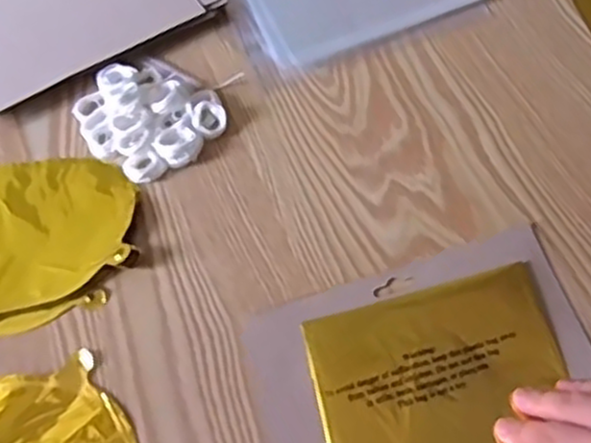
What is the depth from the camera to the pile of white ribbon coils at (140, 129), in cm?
52.8
